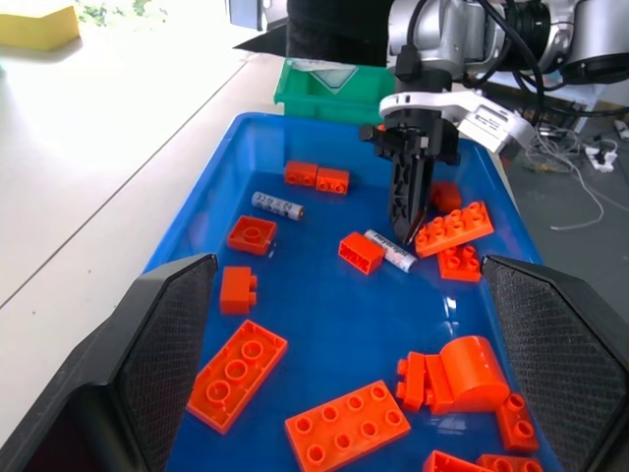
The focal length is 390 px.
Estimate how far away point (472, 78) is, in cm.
35.1
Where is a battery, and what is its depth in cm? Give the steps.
Location: (396, 255)
Edges: (365, 234), (411, 265)
Apparent span = sqrt((411 - 365)**2 + (265 - 234)**2) = 55 px
Real span ~ 4.4 cm
Distance from the camera = focal length * real span / apparent span = 390 * 4.4 / 55 = 31.2 cm
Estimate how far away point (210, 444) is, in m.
0.20
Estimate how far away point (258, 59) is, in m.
0.68
